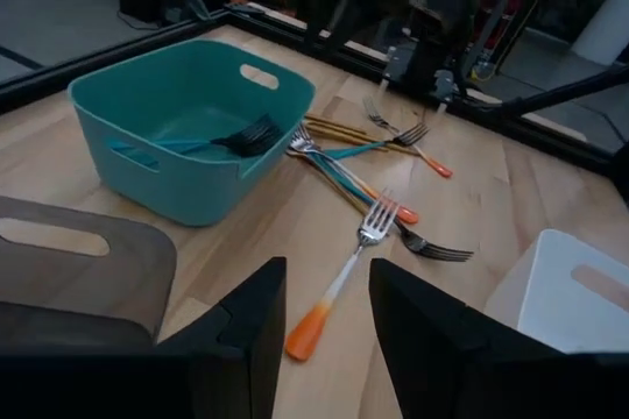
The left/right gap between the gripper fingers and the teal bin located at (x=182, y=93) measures 14 cm left.
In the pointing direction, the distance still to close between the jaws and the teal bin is 33 cm.
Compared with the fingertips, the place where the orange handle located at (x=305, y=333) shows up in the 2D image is lower.
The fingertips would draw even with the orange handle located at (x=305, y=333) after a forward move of 12 cm.
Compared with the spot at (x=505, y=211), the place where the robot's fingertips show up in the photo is lower.
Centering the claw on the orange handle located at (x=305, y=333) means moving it 1 cm left and 12 cm down.
